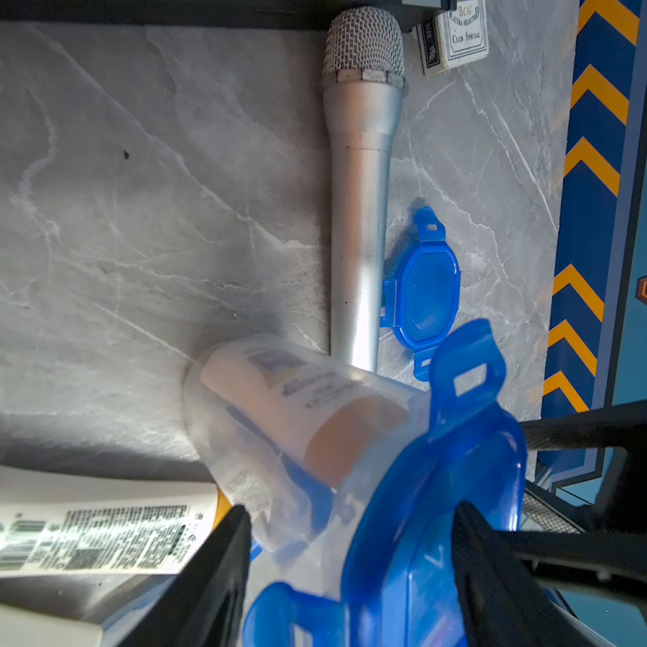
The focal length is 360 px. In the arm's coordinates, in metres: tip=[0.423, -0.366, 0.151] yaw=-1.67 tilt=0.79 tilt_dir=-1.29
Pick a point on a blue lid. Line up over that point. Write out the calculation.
Blue lid: pixel (420, 293)
Going straight down, the gripper lands at: (353, 523)
Gap right in the image ~ 0.179 m
Gap up in the image ~ 0.029 m
Image right, in the arm's axes = (cos(yaw), sin(yaw)) = (cos(-1.67), sin(-1.67)) = (-0.099, -0.995)
Image up, in the arm's axes = (-sin(yaw), cos(yaw)) = (0.995, -0.099)
Move = gap right * image right + gap up * image up = 0.179 * (-0.099, -0.995) + 0.029 * (0.995, -0.099) = (0.011, -0.181) m
Target = tip + move = (0.423, -0.366) + (0.011, -0.181) = (0.434, -0.547) m
Length of the move = sqrt(0.011**2 + (-0.181)**2) = 0.181 m
Lined up before the move (within 0.02 m)? 0.181 >= 0.02, so no
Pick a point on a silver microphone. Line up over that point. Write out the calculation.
Silver microphone: pixel (363, 66)
Going straight down, the gripper lands at: (353, 523)
Gap right in the image ~ 0.086 m
Gap up in the image ~ 0.148 m
Image right, in the arm's axes = (cos(yaw), sin(yaw)) = (cos(-1.67), sin(-1.67)) = (-0.099, -0.995)
Image up, in the arm's axes = (-sin(yaw), cos(yaw)) = (0.995, -0.099)
Move = gap right * image right + gap up * image up = 0.086 * (-0.099, -0.995) + 0.148 * (0.995, -0.099) = (0.139, -0.100) m
Target = tip + move = (0.423, -0.366) + (0.139, -0.100) = (0.562, -0.466) m
Length of the move = sqrt(0.139**2 + (-0.100)**2) = 0.171 m
Lined up before the move (within 0.02 m)? 0.171 >= 0.02, so no
